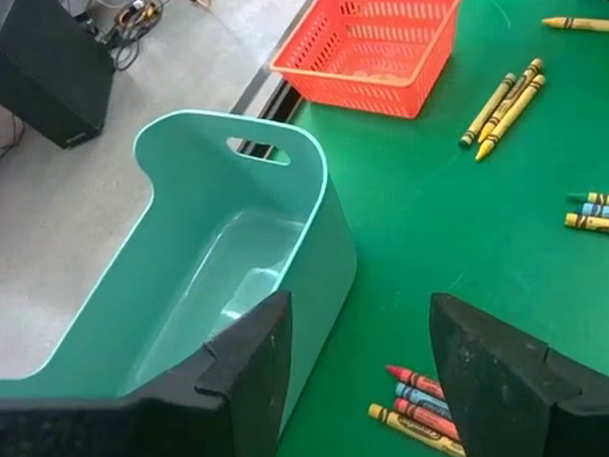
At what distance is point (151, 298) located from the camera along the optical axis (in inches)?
14.92

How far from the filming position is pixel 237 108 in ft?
6.383

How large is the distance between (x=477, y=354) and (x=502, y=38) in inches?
15.81

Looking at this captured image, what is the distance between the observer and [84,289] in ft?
5.856

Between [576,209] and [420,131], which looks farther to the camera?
[420,131]

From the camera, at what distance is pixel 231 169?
14.33 inches

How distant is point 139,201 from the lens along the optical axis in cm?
190.5

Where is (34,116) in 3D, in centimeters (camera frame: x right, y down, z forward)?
(-131.3, -54.2, 215.2)

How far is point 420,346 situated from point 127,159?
2.061 metres

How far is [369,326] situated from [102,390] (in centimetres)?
22.8

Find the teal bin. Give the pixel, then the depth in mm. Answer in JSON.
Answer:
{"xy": [213, 270], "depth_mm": 397}

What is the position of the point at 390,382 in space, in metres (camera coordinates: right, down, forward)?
(0.059, 0.106, 0.292)

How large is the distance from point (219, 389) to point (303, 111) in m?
0.420

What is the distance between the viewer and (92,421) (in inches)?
1.41

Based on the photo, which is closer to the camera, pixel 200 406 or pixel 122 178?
pixel 200 406

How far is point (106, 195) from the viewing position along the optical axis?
2030 millimetres

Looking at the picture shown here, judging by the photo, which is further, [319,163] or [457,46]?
[457,46]

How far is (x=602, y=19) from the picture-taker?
357 millimetres
